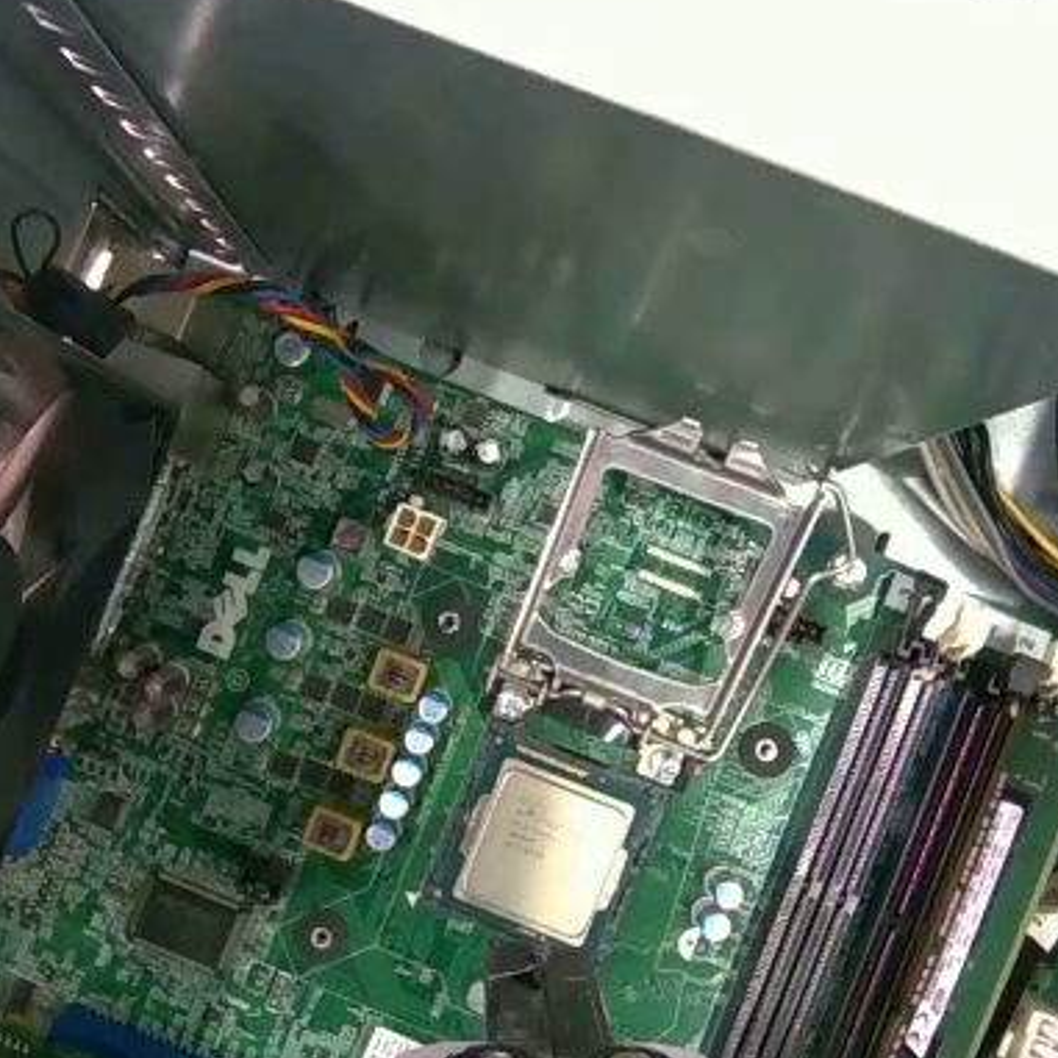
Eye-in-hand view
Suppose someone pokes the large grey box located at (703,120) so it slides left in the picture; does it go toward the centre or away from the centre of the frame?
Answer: toward the centre
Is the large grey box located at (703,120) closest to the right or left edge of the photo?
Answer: right
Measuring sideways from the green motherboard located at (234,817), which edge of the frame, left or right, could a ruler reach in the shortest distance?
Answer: left
